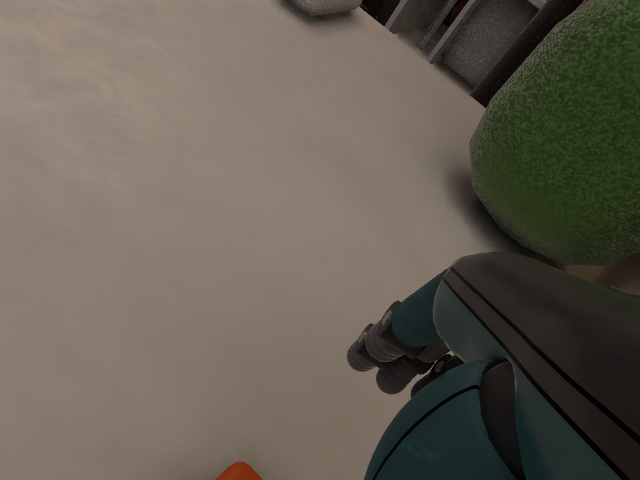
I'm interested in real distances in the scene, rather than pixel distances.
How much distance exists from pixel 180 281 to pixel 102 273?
0.182ft

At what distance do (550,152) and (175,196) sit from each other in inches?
17.21

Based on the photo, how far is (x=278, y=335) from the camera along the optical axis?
379 mm

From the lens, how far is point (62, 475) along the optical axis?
9.72 inches

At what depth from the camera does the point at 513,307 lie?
9.2cm

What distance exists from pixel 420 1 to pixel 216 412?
2.238 metres

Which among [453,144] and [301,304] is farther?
[453,144]

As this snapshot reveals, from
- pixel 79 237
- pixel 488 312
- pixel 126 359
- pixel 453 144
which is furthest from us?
pixel 453 144

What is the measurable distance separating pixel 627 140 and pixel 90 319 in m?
0.558

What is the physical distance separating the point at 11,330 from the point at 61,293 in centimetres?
3.8

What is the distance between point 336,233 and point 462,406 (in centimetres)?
42.8

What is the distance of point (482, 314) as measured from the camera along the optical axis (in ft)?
0.332

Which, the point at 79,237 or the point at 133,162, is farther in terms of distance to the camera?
the point at 133,162

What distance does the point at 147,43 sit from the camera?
0.566 meters

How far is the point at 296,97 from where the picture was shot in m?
0.674

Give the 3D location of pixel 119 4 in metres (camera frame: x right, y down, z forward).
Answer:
(-0.250, -0.293, 0.592)

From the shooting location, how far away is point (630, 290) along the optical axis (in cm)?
68.5

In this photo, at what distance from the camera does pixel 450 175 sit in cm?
77.5

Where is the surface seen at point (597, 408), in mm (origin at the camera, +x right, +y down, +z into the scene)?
(36, 22, 61)

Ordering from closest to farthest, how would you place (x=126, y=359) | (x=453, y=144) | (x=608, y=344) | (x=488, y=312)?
(x=608, y=344), (x=488, y=312), (x=126, y=359), (x=453, y=144)

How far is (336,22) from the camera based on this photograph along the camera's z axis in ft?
3.290

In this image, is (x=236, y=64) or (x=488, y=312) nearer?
(x=488, y=312)

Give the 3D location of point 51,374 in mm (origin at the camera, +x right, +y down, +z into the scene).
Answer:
(-156, 78, 276)
